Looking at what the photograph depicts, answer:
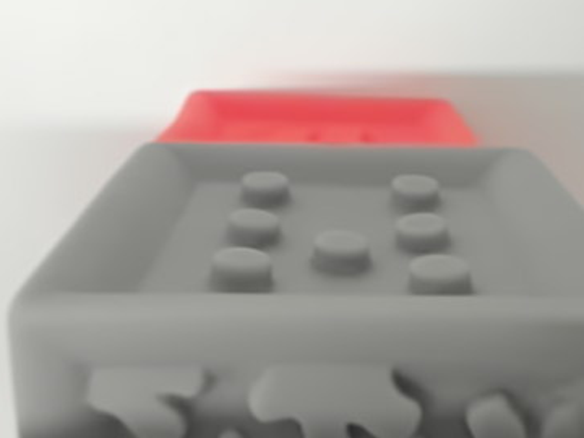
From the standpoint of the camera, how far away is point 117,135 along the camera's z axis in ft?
0.559

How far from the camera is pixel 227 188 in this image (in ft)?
0.345

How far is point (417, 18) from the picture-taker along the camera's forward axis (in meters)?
0.159

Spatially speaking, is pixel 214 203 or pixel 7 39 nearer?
pixel 214 203

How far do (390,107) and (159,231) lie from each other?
0.081 metres

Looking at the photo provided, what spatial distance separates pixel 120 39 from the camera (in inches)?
6.44

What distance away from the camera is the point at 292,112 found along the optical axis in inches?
6.24

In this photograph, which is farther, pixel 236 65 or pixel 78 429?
pixel 236 65

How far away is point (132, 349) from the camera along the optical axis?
0.069 metres

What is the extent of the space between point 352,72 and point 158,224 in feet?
0.271

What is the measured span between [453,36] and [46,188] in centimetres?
9.0

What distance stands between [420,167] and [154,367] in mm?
51

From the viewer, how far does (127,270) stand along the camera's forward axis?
0.262 ft

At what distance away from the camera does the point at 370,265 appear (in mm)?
84

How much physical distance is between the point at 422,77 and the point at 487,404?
104mm

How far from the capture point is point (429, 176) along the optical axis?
0.106 metres

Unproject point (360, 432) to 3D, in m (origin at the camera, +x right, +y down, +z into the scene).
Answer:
(0.006, 0.019, 0.072)

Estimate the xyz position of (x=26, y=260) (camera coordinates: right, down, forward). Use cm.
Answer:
(-5.6, 0.9, 18.0)

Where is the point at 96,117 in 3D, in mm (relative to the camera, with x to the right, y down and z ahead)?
(-40, -21, 169)

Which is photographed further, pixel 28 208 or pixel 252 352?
pixel 28 208

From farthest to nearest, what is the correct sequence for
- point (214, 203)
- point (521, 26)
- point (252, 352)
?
point (521, 26) > point (214, 203) > point (252, 352)

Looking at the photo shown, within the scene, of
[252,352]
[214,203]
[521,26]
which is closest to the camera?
[252,352]
